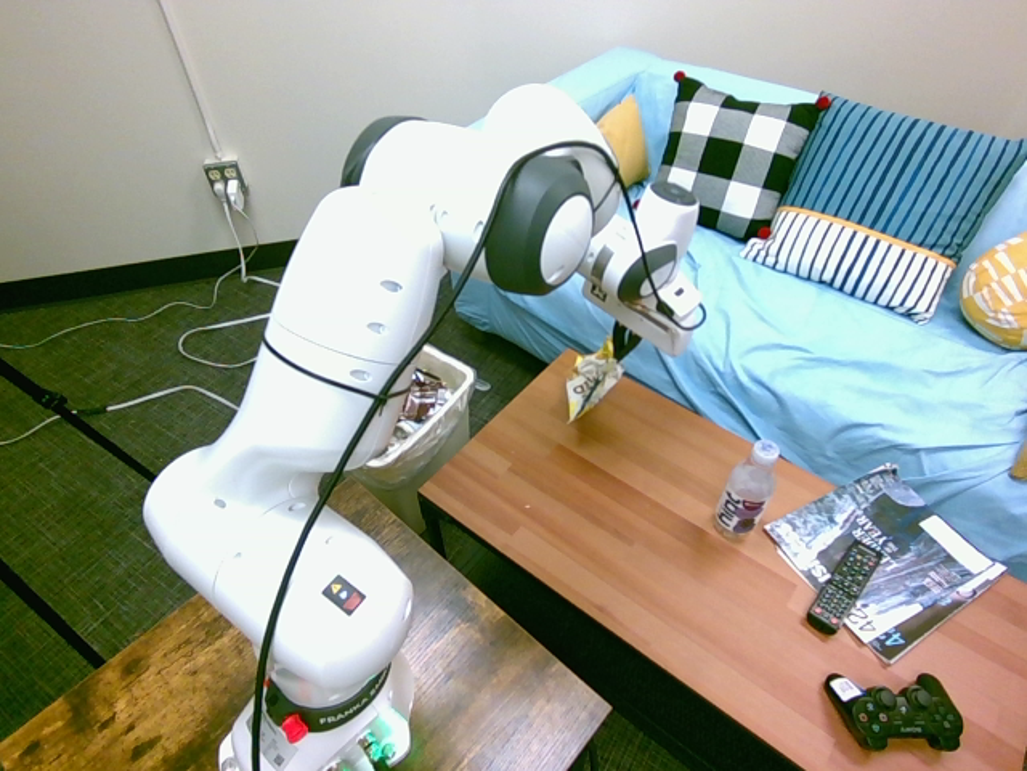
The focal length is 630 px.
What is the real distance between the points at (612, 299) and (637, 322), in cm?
5.7
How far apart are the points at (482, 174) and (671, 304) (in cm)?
53.4
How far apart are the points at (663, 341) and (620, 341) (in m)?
0.102
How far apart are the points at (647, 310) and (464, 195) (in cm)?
58.0
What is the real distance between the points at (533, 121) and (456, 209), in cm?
12.3
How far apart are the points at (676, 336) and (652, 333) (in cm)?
5.1
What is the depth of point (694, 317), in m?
0.960
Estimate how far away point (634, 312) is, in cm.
100.3
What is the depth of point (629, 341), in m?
1.058
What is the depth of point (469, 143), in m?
0.475
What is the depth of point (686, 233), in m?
0.864
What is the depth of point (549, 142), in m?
0.519
